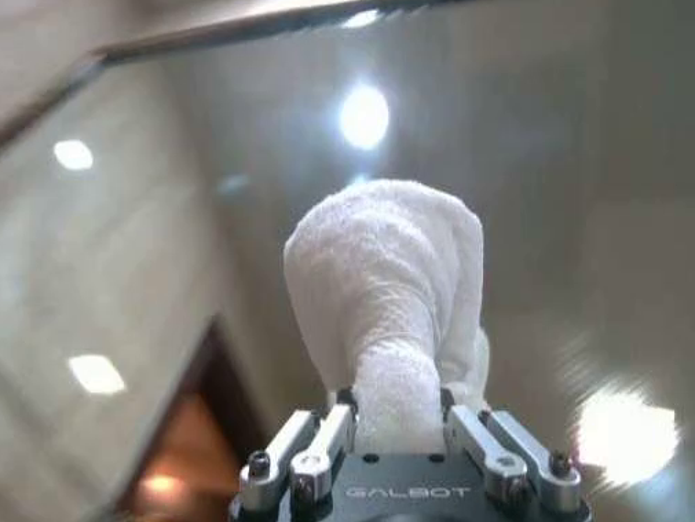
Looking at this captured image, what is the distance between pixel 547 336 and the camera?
1275 mm

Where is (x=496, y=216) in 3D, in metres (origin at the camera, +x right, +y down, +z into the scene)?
(0.389, -0.087, 1.146)

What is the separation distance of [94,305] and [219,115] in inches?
19.81

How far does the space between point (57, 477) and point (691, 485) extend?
1758 millimetres

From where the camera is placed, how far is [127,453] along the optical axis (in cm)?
105.1

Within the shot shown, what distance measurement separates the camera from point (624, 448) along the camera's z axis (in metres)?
1.391

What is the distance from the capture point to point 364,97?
1.103 metres

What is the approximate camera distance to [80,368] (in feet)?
3.148

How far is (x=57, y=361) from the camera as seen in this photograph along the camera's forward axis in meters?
0.916

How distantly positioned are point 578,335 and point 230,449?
117.9cm

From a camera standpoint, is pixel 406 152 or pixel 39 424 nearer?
pixel 39 424

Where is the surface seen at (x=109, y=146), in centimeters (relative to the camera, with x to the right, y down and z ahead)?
(-54.5, -19.7, 105.3)

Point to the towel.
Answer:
[386,283]

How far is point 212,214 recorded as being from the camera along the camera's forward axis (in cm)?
135.9

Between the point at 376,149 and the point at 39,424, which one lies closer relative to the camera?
the point at 39,424

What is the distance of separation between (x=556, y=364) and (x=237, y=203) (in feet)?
3.405

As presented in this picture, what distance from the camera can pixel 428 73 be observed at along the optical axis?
1.025m
